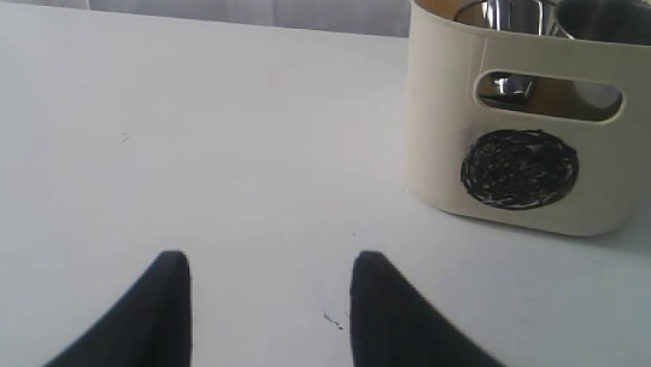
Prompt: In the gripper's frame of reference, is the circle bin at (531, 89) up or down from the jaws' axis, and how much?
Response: Move the gripper 0.062 m down.

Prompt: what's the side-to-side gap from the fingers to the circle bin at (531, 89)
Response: Just about 0.213 m right.

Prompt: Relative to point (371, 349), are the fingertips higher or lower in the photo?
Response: In the photo, the fingertips appear higher than point (371, 349).

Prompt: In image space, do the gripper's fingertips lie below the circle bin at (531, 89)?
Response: Yes.

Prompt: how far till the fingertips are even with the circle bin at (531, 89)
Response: Close to 0.361 m.

